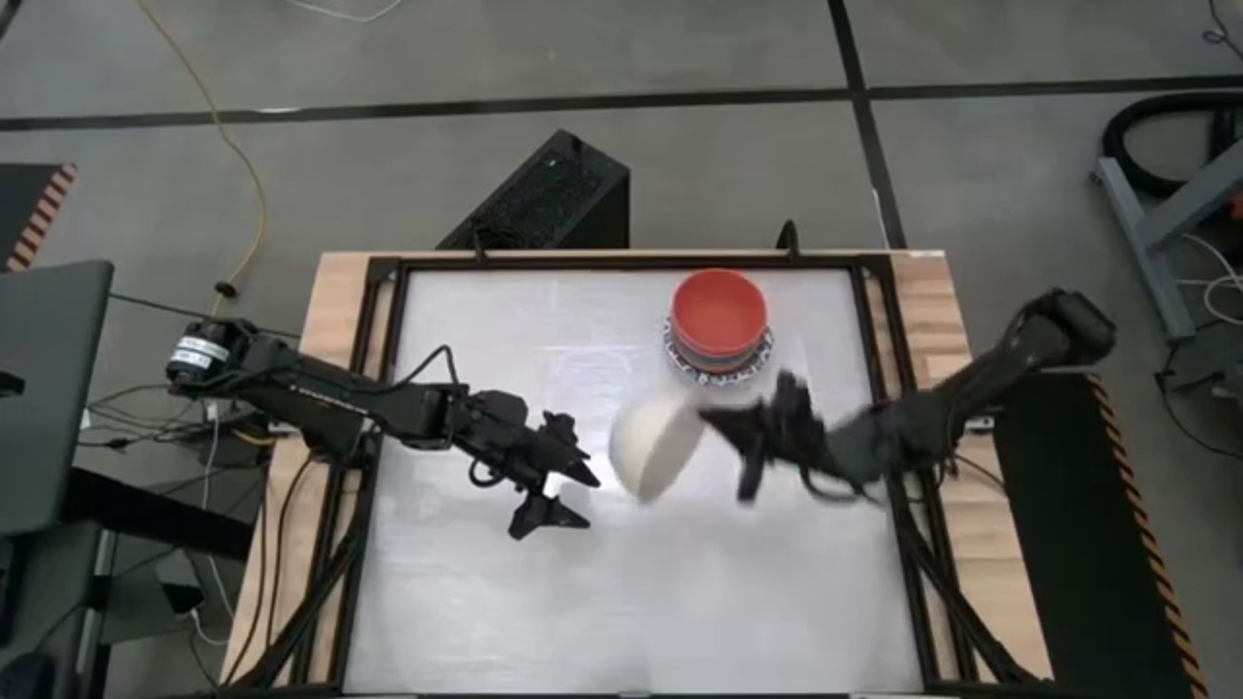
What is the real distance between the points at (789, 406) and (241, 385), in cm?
60.5
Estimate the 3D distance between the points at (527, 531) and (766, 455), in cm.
29.9
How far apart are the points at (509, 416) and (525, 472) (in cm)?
10.7
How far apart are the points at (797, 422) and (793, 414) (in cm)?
1.0
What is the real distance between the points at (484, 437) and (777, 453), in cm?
33.8
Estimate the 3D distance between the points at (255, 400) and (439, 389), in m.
0.232
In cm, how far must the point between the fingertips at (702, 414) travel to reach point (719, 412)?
2.2
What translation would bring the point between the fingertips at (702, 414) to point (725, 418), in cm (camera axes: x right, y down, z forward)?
2.7, 0.4, -0.9
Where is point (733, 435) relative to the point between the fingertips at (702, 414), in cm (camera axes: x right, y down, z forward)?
3.5, 2.4, -1.9
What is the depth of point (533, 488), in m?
0.788
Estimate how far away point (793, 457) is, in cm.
71.0
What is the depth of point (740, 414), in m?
0.749
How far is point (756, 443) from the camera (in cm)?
71.8
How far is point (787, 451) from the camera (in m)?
0.703
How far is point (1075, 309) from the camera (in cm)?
71.7
